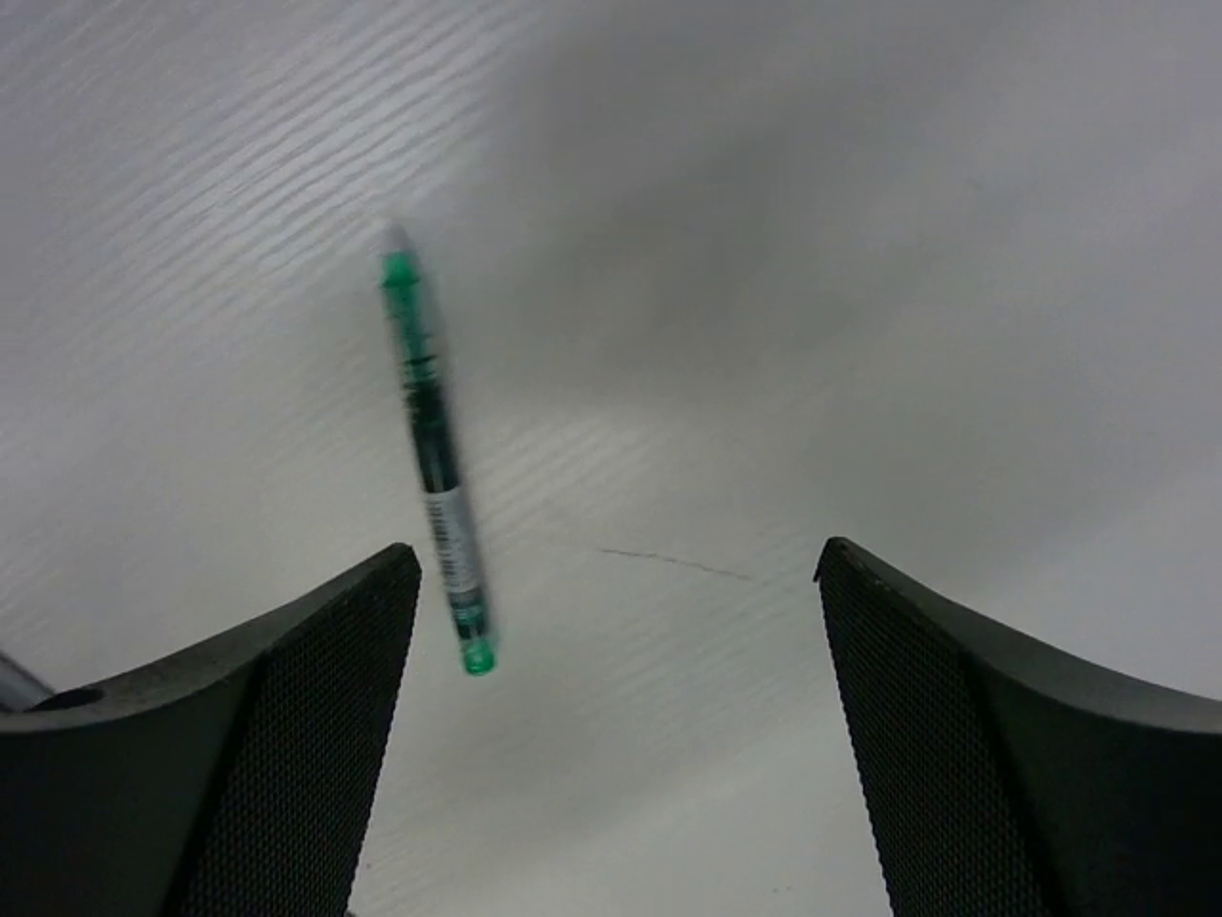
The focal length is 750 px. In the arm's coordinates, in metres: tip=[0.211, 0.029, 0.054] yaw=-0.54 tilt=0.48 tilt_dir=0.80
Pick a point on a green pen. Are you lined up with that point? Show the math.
Green pen: at (447, 507)
Going straight down, the gripper lands at: (592, 454)
Error right in the image ≈ -0.037 m
Error up in the image ≈ -0.010 m
Image right, in the arm's axes = (cos(yaw), sin(yaw)) = (cos(-0.54), sin(-0.54)) = (0.858, -0.514)
Image up, in the arm's axes = (-sin(yaw), cos(yaw)) = (0.514, 0.858)
Move = error right × image right + error up × image up = -0.037 × (0.858, -0.514) + (-0.010) × (0.514, 0.858) = (-0.037, 0.010) m
Target = tip + move = (0.211, 0.029) + (-0.037, 0.010) = (0.174, 0.039) m
Length of the move = √((-0.037)² + 0.010²) = 0.038 m
Lined up (within 0.02 m)? 0.038 ≥ 0.02, so no
